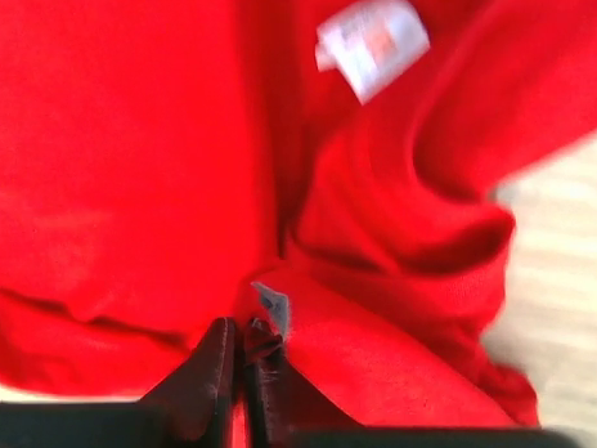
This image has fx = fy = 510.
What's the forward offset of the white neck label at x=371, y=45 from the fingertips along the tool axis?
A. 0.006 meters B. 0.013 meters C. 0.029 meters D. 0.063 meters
D
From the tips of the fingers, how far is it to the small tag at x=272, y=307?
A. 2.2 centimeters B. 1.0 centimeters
A
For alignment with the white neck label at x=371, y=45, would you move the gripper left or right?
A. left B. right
B
